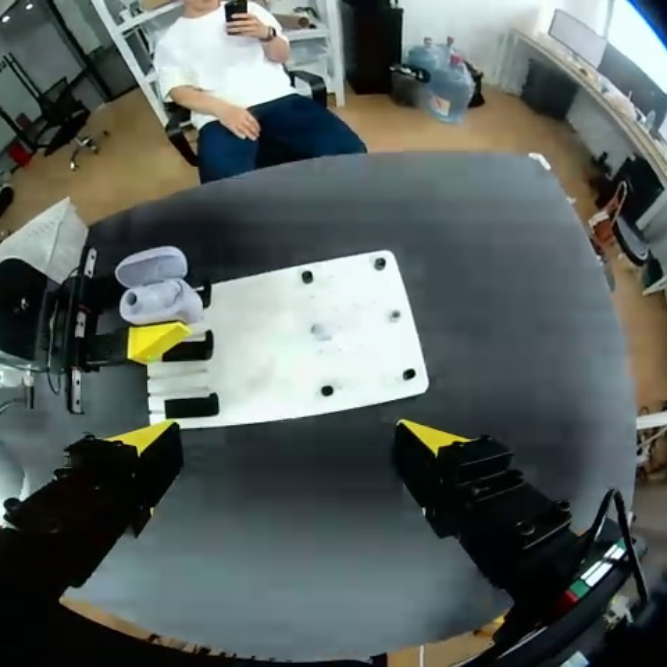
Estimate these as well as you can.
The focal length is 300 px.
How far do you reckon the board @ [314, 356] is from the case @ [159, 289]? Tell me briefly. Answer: Looks like 17.1 centimeters.
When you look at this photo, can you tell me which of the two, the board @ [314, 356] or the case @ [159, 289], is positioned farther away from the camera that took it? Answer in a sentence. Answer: The board is more distant.
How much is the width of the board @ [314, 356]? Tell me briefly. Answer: Roughly 21.8 centimeters.
